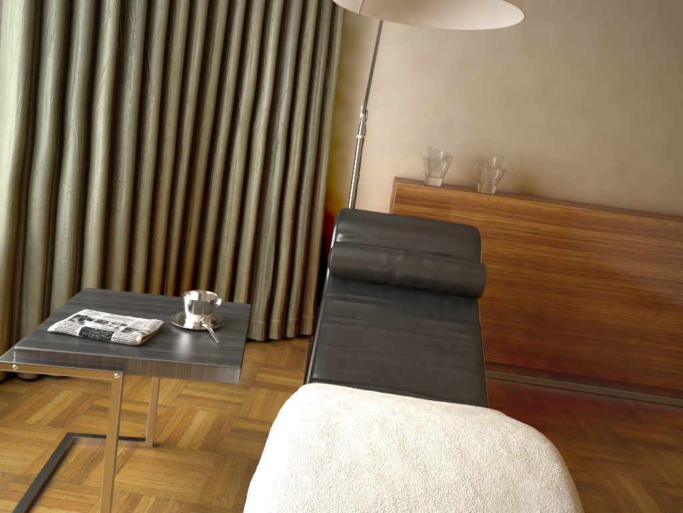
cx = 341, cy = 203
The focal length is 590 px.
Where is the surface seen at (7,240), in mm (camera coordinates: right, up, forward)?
(-1204, -132, 2121)

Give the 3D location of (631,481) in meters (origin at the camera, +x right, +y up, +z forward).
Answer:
(1.05, -1.00, 2.13)

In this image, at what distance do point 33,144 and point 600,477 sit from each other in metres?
2.39

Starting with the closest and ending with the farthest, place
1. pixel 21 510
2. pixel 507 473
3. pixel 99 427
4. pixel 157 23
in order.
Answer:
pixel 507 473 → pixel 21 510 → pixel 99 427 → pixel 157 23

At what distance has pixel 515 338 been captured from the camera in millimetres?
2882

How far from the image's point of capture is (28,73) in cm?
206

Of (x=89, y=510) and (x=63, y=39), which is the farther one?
(x=63, y=39)

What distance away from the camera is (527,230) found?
2.82 metres

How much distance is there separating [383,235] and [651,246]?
1.42 meters

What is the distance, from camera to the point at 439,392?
1844 millimetres

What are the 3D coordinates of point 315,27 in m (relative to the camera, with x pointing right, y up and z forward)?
(-0.13, 0.85, 2.86)

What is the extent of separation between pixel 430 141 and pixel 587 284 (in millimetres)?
1083

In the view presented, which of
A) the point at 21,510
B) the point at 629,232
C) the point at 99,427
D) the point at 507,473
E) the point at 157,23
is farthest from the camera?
the point at 629,232

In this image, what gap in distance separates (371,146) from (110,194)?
1439mm

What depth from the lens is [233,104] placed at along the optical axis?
275cm

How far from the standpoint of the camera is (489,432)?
1264 mm

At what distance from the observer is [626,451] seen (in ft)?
7.73

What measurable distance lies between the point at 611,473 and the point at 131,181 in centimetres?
214

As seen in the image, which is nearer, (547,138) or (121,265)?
(121,265)

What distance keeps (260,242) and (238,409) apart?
881 mm

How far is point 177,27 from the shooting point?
7.89 feet

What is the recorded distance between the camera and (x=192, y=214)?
2.66m

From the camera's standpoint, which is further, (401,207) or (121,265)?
(401,207)
